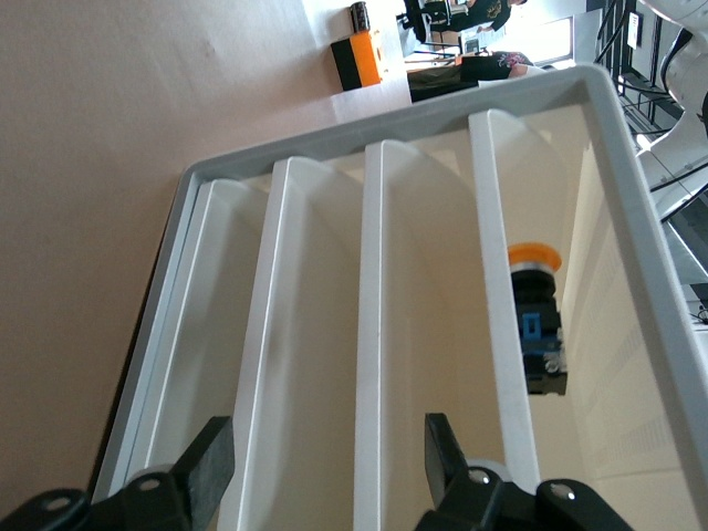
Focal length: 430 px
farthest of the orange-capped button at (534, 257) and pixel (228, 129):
Pixel (228, 129).
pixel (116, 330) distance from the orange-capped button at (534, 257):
25cm.
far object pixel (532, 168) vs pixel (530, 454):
Pixel (532, 168).
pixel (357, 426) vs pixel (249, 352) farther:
Pixel (249, 352).
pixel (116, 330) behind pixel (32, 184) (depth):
4cm.
